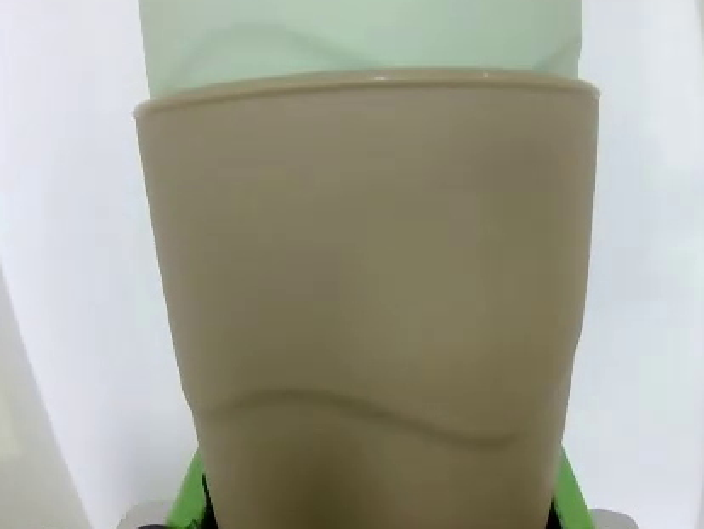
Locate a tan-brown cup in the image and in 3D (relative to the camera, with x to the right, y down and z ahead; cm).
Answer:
[366, 351], at (0.2, 1.0, 7.1)

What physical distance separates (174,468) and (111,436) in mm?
32

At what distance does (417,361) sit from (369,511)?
0.025 metres

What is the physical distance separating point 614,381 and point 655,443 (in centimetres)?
3.9

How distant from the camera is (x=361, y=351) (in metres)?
0.071

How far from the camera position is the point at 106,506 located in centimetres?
24.5

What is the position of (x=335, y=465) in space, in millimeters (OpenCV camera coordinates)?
(-2, 26, 77)

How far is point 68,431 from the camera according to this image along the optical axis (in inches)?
9.86

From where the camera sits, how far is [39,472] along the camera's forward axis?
247mm

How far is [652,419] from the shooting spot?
26.4cm

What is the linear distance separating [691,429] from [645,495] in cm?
4.1

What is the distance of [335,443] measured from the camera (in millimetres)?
76

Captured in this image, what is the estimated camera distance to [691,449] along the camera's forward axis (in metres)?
0.262

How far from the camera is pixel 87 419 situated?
25.2 centimetres

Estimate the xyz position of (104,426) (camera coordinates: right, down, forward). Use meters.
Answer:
(-0.111, 0.073, 0.252)
